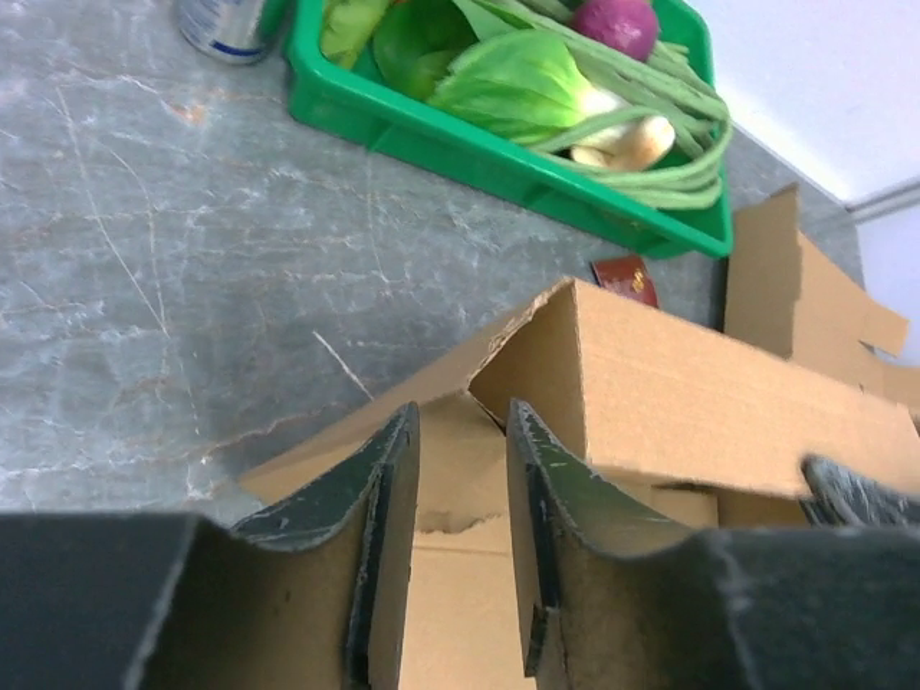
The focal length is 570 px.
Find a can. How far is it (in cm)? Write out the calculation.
Location: (235, 32)
Endpoints: (181, 32), (279, 32)
Size in the image = 279 − 181 = 98 px
Actual size ≈ 5.1 cm
Distance = focal length × actual size ÷ size in the image = 570 × 5.1 ÷ 98 = 29.7 cm
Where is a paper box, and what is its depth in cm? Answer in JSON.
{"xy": [669, 403], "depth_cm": 19.2}
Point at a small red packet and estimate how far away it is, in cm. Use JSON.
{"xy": [624, 276], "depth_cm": 47.2}
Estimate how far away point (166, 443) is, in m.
0.261
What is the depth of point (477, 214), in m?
0.400
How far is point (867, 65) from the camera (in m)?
0.602
